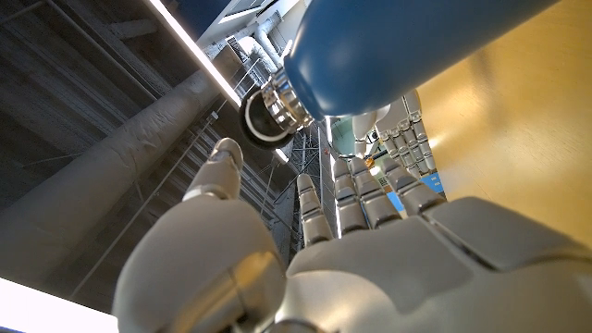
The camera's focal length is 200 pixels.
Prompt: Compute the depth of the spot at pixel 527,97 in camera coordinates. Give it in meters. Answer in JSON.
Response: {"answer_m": 0.29}

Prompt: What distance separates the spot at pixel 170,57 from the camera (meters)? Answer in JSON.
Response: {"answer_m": 3.53}

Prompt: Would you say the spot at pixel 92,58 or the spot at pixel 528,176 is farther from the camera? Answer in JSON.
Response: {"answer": "spot at pixel 92,58"}

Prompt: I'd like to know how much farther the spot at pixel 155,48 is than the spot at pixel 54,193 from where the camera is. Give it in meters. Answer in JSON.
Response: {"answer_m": 2.03}

